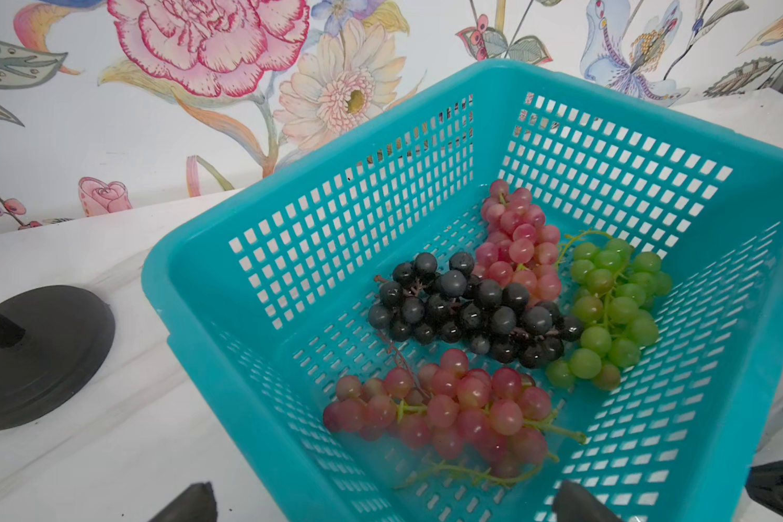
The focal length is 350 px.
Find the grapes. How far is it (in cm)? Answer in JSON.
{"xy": [486, 336], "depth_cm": 24.7}
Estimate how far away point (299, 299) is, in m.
0.27
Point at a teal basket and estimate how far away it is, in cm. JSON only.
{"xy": [214, 347], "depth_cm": 15.7}
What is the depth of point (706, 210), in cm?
25.3
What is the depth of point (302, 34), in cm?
31.2
